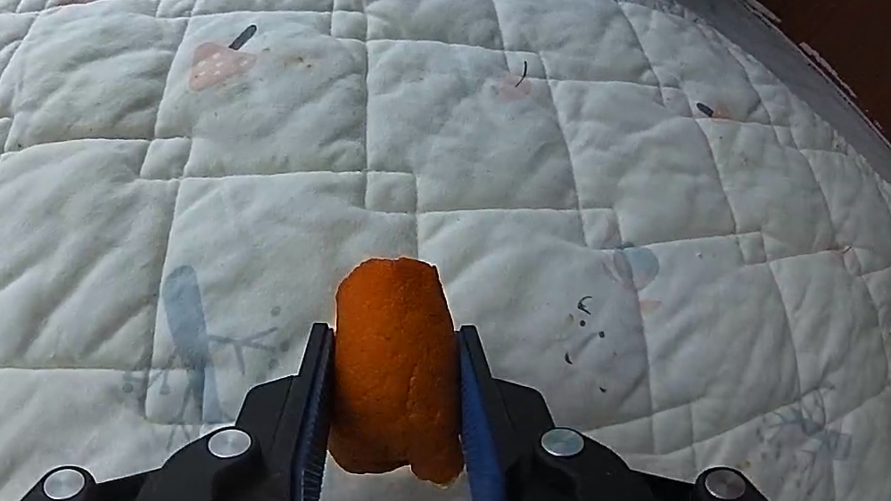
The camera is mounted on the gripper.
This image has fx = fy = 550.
will need to grip the small orange scrap, how wide is it
Give it in cm.
2.4
What is the longest dimension of the small orange scrap? Give it in cm.
4.3
